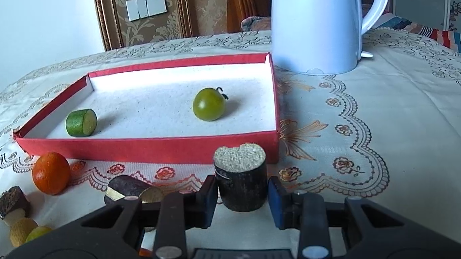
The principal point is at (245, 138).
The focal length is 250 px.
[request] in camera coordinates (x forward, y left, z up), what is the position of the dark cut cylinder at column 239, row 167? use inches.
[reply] [4.9, 0.0, -0.9]
